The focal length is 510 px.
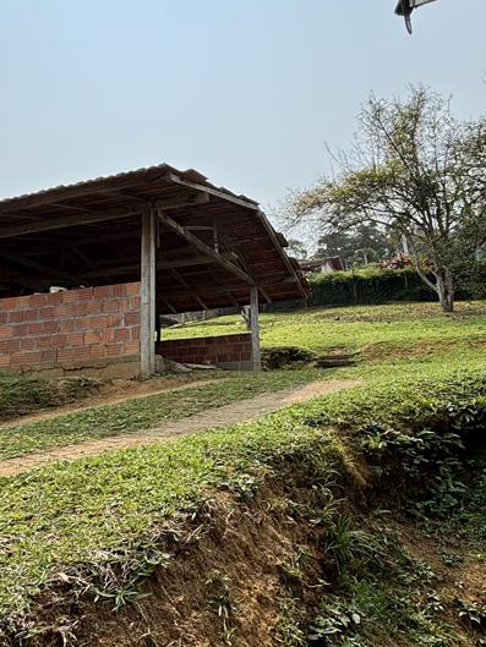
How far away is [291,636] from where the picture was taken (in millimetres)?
2134

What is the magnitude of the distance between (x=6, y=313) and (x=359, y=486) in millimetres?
7588

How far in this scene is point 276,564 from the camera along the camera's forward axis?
2422 mm

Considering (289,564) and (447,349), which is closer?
(289,564)

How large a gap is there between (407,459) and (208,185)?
5.62m

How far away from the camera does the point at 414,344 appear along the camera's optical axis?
12203mm

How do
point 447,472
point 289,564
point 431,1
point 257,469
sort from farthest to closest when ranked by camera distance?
point 447,472
point 257,469
point 289,564
point 431,1

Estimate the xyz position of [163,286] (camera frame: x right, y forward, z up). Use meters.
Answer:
(-2.08, 13.47, 0.97)

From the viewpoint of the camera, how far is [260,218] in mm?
9736

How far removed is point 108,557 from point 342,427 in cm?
231

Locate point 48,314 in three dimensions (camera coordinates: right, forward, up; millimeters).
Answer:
(-3335, 8828, 150)

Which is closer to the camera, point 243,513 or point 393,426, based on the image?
point 243,513

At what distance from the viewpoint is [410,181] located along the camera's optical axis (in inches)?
784

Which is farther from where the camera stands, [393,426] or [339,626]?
[393,426]

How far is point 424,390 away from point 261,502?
2.50 meters

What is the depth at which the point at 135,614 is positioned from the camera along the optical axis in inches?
71.4

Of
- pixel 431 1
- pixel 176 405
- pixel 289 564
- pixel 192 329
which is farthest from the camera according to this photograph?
pixel 192 329

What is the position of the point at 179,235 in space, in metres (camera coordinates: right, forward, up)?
(-1.22, 9.84, 1.69)

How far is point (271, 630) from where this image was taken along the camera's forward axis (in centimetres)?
210

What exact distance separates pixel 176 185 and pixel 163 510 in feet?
20.1

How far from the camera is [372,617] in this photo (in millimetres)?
2484

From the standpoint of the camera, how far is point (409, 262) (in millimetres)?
25975

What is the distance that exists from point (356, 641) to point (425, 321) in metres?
15.7
